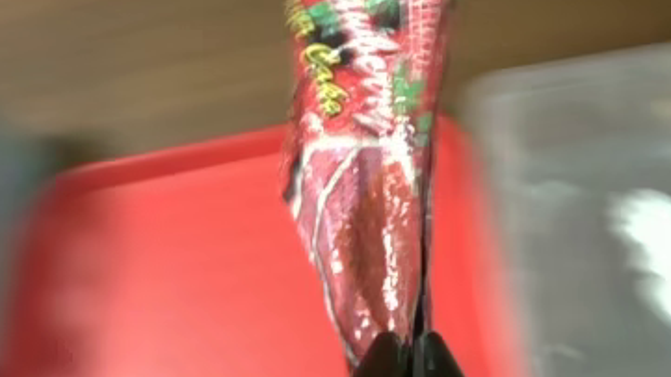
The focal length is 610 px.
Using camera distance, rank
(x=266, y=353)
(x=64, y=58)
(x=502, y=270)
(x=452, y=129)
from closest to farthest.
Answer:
(x=502, y=270) → (x=266, y=353) → (x=452, y=129) → (x=64, y=58)

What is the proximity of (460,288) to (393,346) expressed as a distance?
0.268 metres

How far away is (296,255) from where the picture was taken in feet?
1.249

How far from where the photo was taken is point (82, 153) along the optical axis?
45.9 centimetres

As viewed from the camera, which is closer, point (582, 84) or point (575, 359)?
point (575, 359)

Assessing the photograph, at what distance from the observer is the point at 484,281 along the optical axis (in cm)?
33.9

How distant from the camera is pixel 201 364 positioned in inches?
14.49

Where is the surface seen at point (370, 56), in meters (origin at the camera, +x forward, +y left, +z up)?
(0.138, -0.008, 0.031)

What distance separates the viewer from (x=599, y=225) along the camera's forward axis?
1.113 ft

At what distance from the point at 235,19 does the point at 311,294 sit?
0.236 meters

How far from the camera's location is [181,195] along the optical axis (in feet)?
1.369

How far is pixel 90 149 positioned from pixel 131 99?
0.047 meters

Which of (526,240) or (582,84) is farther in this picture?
(582,84)

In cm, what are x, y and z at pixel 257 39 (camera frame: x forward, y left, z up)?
(46.7, 5.9, 11.5)

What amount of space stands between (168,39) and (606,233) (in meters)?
0.357

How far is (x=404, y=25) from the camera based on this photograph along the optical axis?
0.138 metres

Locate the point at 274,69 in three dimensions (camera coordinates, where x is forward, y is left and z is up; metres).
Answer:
(0.450, 0.044, 0.089)

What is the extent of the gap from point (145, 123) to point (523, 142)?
0.271 m

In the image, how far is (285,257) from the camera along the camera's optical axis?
1.253ft

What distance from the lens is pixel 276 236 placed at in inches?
15.33

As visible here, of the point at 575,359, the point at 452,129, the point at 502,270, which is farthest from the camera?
the point at 452,129

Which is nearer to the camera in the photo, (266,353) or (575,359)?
(575,359)

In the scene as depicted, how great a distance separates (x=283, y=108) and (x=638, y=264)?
0.833 ft
